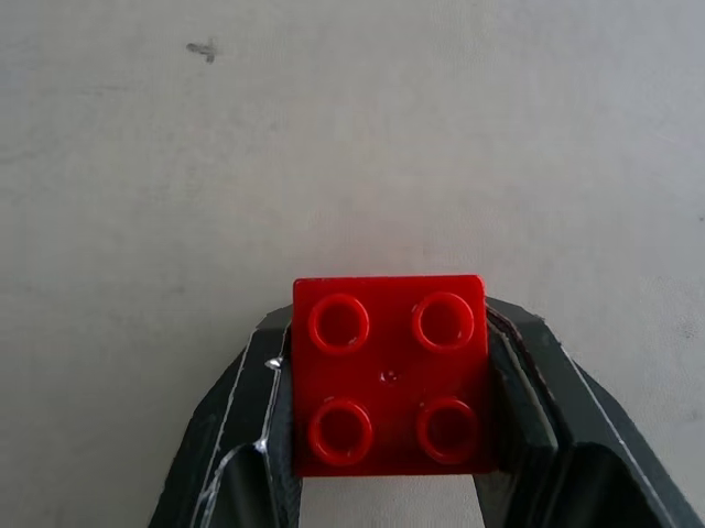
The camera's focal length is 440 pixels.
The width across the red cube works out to 3.2 centimeters.
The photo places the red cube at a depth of 7.1 centimeters.
